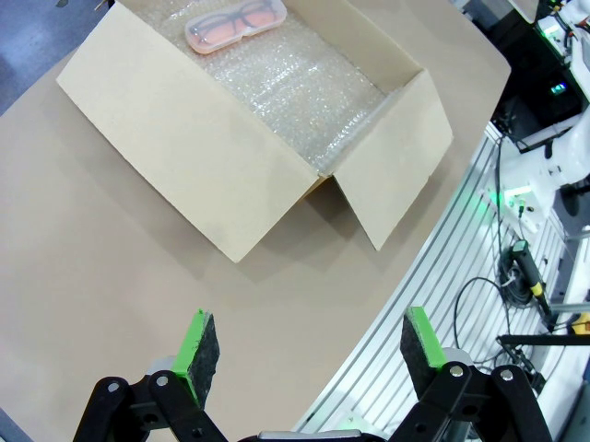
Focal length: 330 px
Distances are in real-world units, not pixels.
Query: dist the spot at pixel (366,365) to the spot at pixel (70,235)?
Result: About 0.532 m
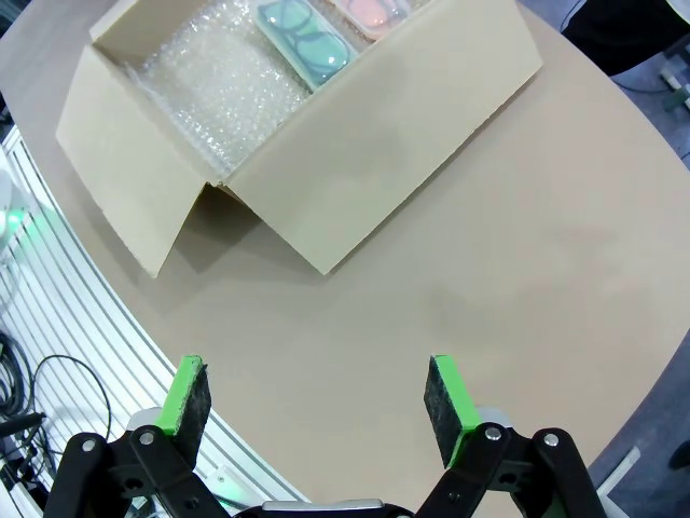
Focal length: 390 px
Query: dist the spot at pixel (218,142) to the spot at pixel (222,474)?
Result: About 0.473 m
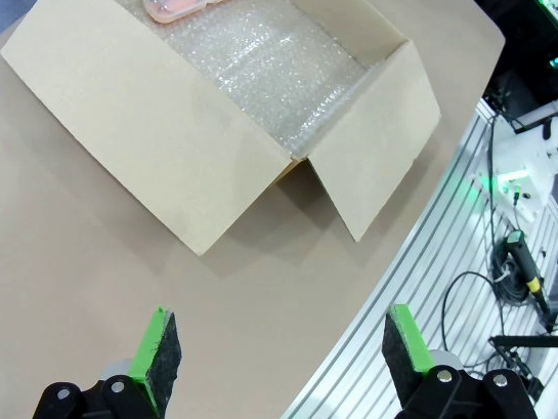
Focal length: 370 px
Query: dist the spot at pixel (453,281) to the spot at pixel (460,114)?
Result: About 0.331 m
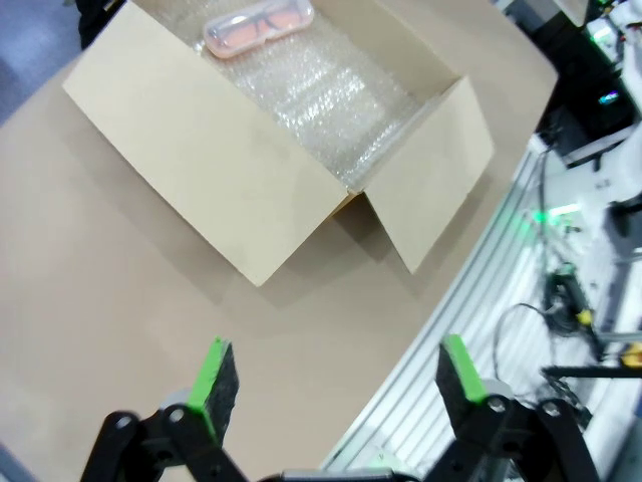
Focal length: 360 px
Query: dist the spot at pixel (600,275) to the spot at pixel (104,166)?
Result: About 1.152 m
